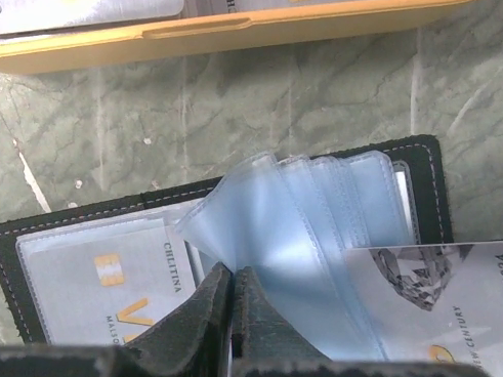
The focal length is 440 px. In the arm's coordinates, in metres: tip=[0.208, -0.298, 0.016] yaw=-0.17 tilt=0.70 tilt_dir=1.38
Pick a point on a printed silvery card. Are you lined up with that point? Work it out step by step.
Printed silvery card: pixel (449, 296)
Spot straight below the gripper: (236, 266)
Error right in the image ≈ 0.058 m
Error up in the image ≈ 0.004 m
Image right, in the arm's axes = (cos(yaw), sin(yaw)) = (cos(-0.17), sin(-0.17)) = (0.986, -0.169)
Image up, in the arm's axes = (-sin(yaw), cos(yaw)) = (0.169, 0.986)
Move = error right · image right + error up · image up = 0.058 · (0.986, -0.169) + 0.004 · (0.169, 0.986) = (0.058, -0.006) m
Target = tip + move = (0.208, -0.298) + (0.058, -0.006) = (0.266, -0.304) m
Distance to move = √(0.058² + (-0.006)²) = 0.058 m
Lined up (within 0.02 m)? 0.058 ≥ 0.02, so no
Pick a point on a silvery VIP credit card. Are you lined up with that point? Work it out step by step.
Silvery VIP credit card: pixel (109, 271)
Spot straight below the gripper: (236, 266)
Error right in the image ≈ -0.045 m
Error up in the image ≈ -0.002 m
Image right, in the arm's axes = (cos(yaw), sin(yaw)) = (cos(-0.17), sin(-0.17)) = (0.986, -0.169)
Image up, in the arm's axes = (-sin(yaw), cos(yaw)) = (0.169, 0.986)
Move = error right · image right + error up · image up = -0.045 · (0.986, -0.169) + (-0.002) · (0.169, 0.986) = (-0.045, 0.006) m
Target = tip + move = (0.208, -0.298) + (-0.045, 0.006) = (0.163, -0.292) m
Distance to move = √((-0.045)² + 0.006²) = 0.045 m
Lined up (within 0.02 m)? 0.045 ≥ 0.02, so no
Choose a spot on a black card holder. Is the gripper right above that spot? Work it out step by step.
Black card holder: pixel (413, 153)
Spot straight below the gripper: (236, 266)
Error right in the image ≈ 0.059 m
Error up in the image ≈ 0.042 m
Image right, in the arm's axes = (cos(yaw), sin(yaw)) = (cos(-0.17), sin(-0.17)) = (0.986, -0.169)
Image up, in the arm's axes = (-sin(yaw), cos(yaw)) = (0.169, 0.986)
Move = error right · image right + error up · image up = 0.059 · (0.986, -0.169) + 0.042 · (0.169, 0.986) = (0.065, 0.031) m
Target = tip + move = (0.208, -0.298) + (0.065, 0.031) = (0.273, -0.267) m
Distance to move = √(0.065² + 0.031²) = 0.072 m
Lined up (within 0.02 m)? 0.072 ≥ 0.02, so no
